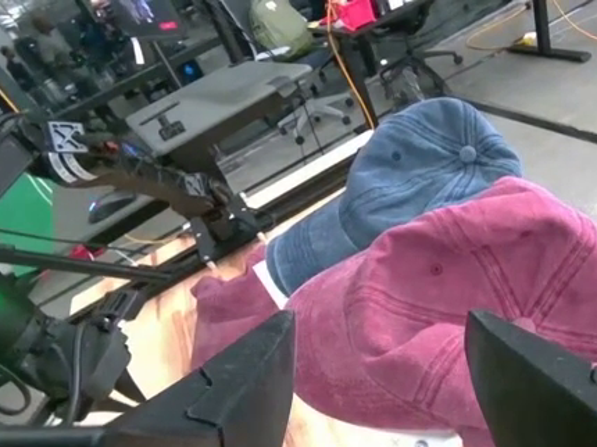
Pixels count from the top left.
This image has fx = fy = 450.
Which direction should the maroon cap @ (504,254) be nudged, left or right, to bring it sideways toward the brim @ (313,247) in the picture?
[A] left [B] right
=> A
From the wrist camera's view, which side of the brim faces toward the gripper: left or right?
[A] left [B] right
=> B
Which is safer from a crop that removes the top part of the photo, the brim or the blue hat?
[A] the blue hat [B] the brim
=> B
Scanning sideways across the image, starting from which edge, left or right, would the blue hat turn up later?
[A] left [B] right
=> A
